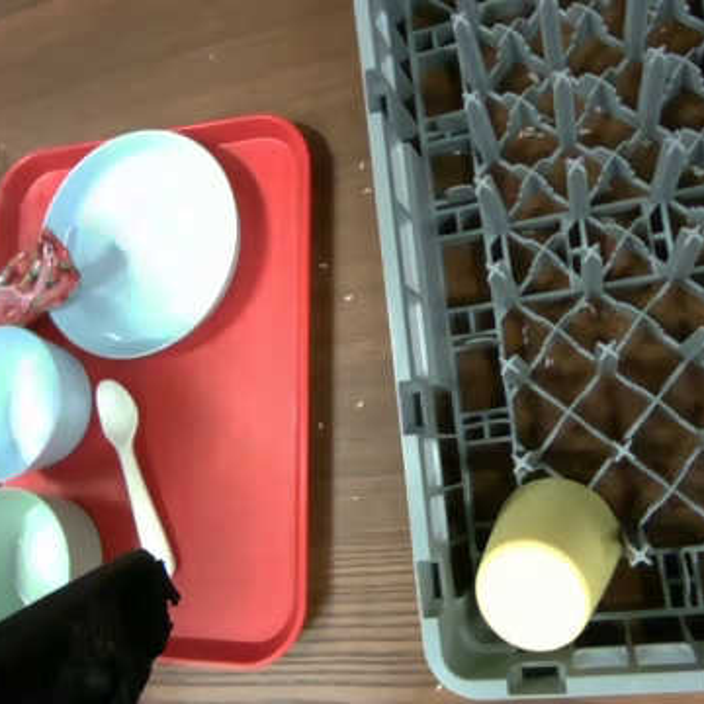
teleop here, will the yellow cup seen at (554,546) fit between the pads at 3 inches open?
yes
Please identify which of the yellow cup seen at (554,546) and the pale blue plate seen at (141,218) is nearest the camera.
yellow cup
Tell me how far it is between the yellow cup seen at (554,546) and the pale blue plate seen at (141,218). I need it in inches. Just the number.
16.6
